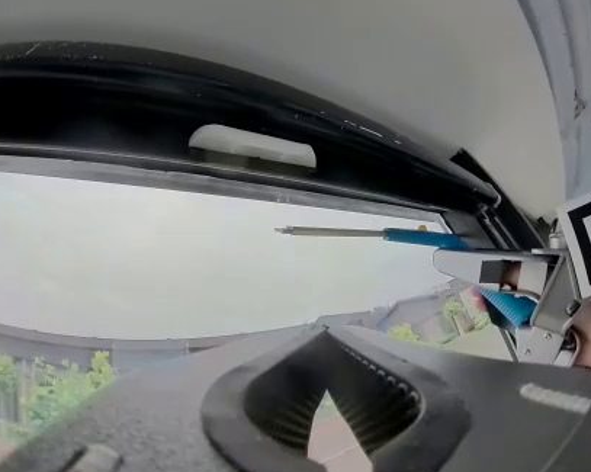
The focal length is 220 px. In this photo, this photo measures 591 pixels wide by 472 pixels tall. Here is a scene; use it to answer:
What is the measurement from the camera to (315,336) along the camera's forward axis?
0.313ft

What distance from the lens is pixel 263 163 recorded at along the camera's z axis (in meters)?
0.126

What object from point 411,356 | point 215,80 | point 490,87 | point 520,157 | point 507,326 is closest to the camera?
point 411,356

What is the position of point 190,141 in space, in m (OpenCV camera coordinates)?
(-0.057, -0.050, 0.107)

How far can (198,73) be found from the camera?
0.326 ft

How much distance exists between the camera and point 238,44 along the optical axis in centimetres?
18.0

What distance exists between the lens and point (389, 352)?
0.077 m

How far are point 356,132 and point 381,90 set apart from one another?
0.586ft

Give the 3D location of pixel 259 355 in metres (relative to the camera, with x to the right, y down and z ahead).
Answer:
(-0.015, 0.046, 0.081)

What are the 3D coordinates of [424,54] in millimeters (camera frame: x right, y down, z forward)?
(165, -239, 202)

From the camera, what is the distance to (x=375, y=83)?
0.782 ft

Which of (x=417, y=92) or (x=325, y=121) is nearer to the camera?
(x=325, y=121)

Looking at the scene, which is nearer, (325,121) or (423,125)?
(325,121)

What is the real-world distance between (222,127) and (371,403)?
14.6 cm

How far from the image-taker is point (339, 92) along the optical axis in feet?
0.805

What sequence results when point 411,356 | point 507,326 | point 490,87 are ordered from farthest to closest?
point 490,87
point 507,326
point 411,356

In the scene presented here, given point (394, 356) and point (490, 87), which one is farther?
point (490, 87)

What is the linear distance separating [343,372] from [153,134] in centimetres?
14.8

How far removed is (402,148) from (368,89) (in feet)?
0.475

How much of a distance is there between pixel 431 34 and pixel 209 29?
26.3cm

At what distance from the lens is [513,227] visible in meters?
0.275

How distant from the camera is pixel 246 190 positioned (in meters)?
0.217

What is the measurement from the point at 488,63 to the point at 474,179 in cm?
19.9
